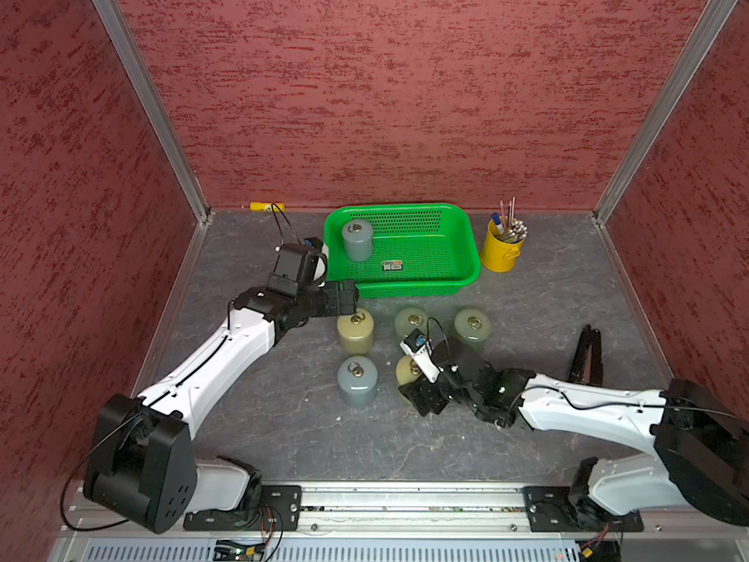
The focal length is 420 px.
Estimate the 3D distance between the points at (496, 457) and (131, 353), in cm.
80.8
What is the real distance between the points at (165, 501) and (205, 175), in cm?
93.3
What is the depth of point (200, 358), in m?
0.50
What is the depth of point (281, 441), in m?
0.83
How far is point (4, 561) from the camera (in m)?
0.63
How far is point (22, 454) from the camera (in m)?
0.65
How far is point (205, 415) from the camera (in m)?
0.48
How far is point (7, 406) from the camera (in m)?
0.62
